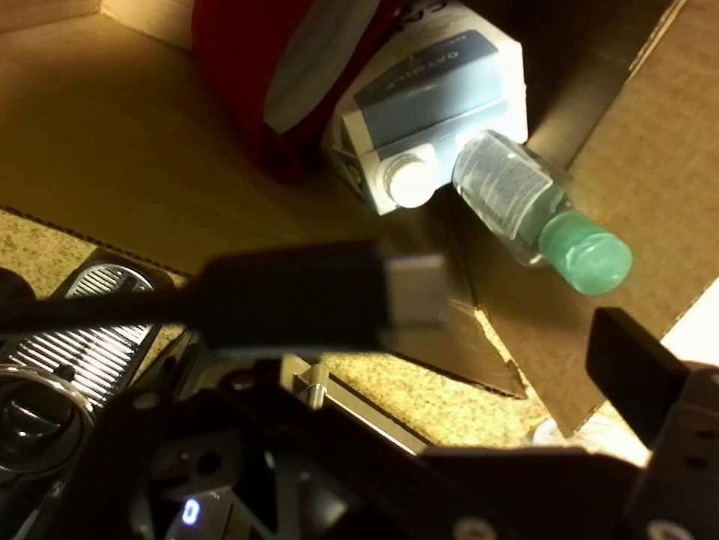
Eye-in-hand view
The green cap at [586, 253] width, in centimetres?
Close to 2.1 centimetres.

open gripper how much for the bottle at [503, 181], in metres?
0.032 metres, roughly.

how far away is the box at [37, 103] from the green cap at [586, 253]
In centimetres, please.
~25.3 centimetres

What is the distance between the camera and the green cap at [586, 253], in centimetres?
19.3 centimetres, roughly.

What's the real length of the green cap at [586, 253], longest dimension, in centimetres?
It's about 3.4 centimetres long.

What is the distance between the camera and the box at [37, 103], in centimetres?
Roughly 26.4 centimetres.

